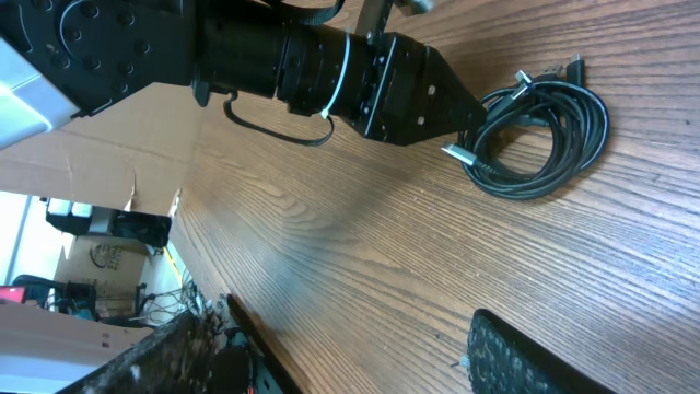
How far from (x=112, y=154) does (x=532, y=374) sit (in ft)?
3.13

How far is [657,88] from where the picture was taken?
23.6cm

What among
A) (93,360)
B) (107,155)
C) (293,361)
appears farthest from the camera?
(107,155)

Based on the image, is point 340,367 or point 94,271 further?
point 94,271

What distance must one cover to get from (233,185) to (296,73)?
0.51 meters

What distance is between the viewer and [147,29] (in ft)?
0.57

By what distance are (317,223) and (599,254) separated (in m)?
0.32

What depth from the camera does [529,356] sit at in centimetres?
6.7

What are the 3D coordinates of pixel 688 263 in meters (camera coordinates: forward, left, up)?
(0.210, -0.204, -0.040)

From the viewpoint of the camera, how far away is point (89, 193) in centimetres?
81.2

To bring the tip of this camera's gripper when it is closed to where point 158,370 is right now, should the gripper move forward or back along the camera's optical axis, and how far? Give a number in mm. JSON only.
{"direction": "back", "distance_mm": 30}

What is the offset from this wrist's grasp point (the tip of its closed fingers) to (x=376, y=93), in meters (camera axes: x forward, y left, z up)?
(0.131, -0.019, 0.100)

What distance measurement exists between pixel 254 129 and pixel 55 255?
389.2cm

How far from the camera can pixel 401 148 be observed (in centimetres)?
39.2

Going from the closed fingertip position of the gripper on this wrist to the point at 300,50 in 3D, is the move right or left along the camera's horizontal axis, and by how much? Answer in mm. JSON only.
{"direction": "left", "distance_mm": 28}

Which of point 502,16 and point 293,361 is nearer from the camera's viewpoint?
point 502,16

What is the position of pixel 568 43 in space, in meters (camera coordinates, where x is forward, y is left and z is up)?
(0.283, -0.178, 0.122)

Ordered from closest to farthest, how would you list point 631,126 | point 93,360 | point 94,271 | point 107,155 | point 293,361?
1. point 631,126
2. point 93,360
3. point 293,361
4. point 107,155
5. point 94,271

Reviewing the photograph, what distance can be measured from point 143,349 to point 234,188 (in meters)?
0.64

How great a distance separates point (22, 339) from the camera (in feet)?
0.94

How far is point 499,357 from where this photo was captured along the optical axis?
7.7 centimetres

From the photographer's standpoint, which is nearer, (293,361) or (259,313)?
(293,361)

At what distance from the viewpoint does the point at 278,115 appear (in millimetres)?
611

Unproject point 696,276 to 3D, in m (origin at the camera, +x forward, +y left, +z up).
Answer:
(0.206, -0.204, -0.047)

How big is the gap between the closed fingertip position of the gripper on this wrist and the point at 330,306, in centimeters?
34.6

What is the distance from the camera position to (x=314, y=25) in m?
0.22

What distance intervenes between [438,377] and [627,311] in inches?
6.12
